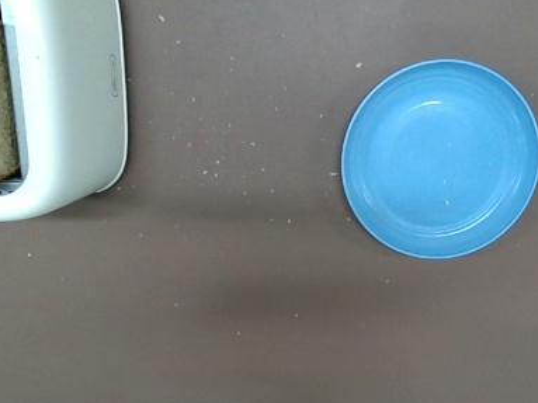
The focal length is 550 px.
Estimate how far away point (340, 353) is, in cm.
61.7
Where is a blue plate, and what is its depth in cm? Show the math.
Position in the image: (441, 145)
Edges: (441, 59), (441, 257)
Span in pixels = 257 − 59 = 198 px
True span ≈ 19.8 cm
Depth = focal length × true span / span in pixels = 550 × 19.8 / 198 = 55.0 cm
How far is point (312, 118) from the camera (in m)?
0.550
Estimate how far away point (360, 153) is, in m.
0.546
